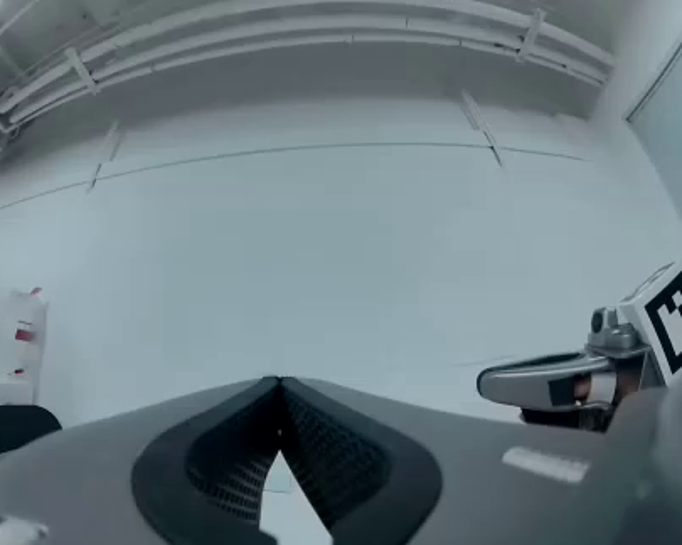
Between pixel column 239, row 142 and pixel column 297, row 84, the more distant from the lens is pixel column 297, row 84.
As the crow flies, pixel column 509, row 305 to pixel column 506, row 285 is 8.8 centimetres.
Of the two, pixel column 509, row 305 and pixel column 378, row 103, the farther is pixel column 378, row 103.
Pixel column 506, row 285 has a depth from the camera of 108.5 centimetres.
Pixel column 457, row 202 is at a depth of 119.2 centimetres.
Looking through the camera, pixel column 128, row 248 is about 94.3 centimetres away.
